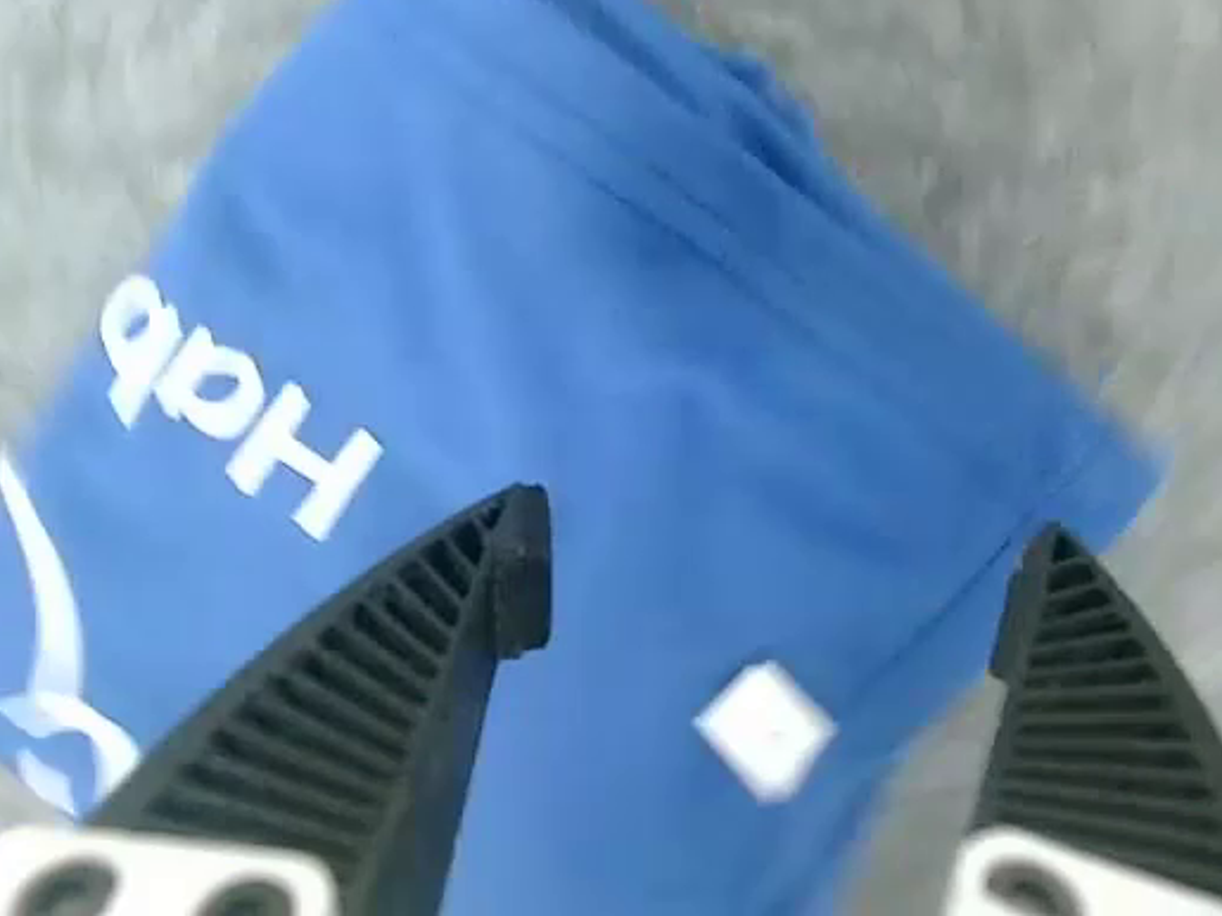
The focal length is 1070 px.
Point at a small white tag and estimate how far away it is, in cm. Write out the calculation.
Position in the image: (767, 729)
Opposite edges: (723, 688), (807, 772)
Size in the image = sqrt((807 - 723)^2 + (772 - 688)^2) = 119 px
True size: about 2.0 cm
Depth = focal length * true size / size in the image = 1070 * 2.0 / 119 = 18.0 cm
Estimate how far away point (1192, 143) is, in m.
0.187
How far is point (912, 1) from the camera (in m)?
0.186
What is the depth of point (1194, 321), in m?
0.190
